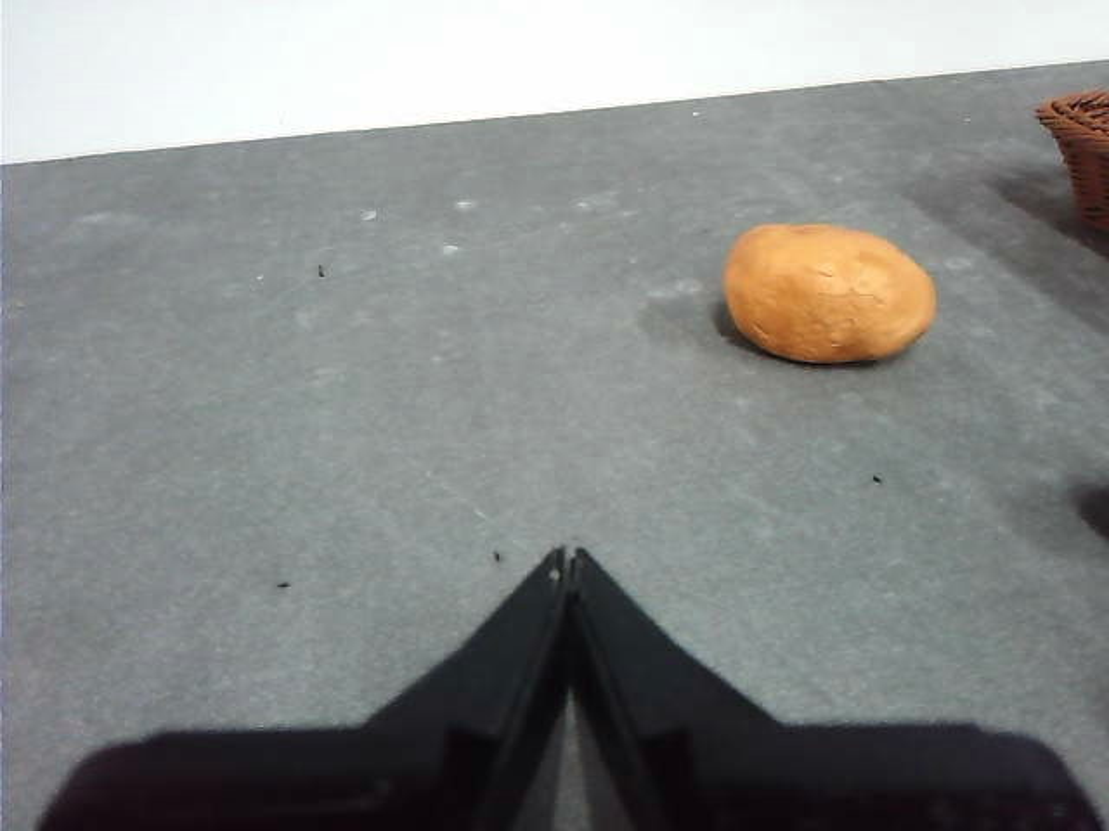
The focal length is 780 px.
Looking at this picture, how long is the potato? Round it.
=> Approximately 9 cm
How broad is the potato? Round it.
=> Approximately 6 cm
